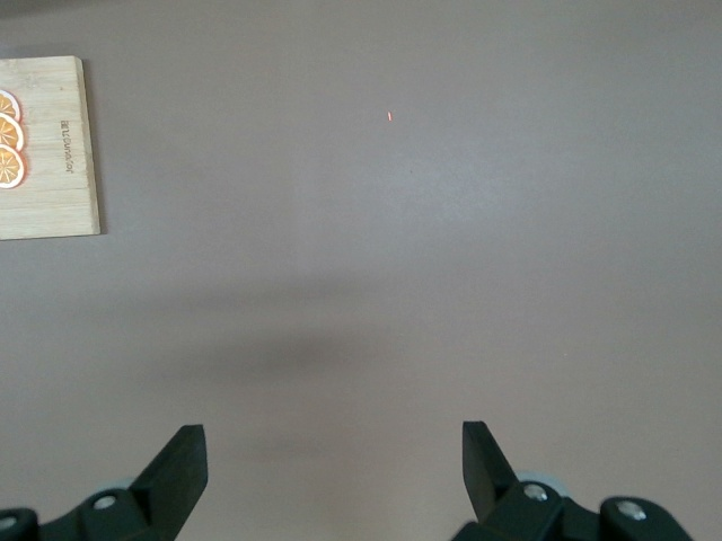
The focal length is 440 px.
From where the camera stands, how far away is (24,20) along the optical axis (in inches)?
23.00

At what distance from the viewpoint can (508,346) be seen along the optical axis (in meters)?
0.615

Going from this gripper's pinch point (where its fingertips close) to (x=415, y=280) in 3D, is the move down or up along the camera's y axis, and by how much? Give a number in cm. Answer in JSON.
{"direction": "up", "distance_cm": 4.9}

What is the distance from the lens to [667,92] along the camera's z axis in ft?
1.883

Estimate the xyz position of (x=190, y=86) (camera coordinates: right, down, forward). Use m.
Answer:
(-0.236, -0.253, 0.588)

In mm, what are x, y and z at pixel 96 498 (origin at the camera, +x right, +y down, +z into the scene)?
(-64, 55, 104)

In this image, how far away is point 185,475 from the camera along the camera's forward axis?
0.132 m

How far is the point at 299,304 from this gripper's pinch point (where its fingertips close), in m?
0.459

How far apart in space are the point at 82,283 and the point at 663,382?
84.1 cm

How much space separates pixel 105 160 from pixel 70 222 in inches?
3.86

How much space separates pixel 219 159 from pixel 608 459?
70.0 centimetres

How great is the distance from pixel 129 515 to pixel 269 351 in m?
0.534

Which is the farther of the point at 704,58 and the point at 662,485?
the point at 662,485

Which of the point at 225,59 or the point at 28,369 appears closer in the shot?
the point at 225,59

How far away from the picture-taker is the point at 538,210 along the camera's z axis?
0.595 meters

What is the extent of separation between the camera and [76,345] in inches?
24.82

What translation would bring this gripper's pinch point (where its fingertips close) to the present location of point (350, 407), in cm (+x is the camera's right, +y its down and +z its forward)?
(-0.9, 13.6, 46.7)

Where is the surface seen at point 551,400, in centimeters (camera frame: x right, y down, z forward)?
(26.8, 18.4, 62.2)

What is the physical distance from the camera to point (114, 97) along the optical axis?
1.941 ft

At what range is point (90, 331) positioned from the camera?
0.628 m

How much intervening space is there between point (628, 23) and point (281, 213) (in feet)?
1.717

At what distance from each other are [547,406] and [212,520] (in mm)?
526

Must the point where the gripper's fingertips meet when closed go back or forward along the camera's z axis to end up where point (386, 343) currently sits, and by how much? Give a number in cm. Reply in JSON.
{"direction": "forward", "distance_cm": 45.5}

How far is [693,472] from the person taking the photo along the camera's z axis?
62.7 cm

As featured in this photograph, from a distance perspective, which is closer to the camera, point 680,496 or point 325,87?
point 325,87
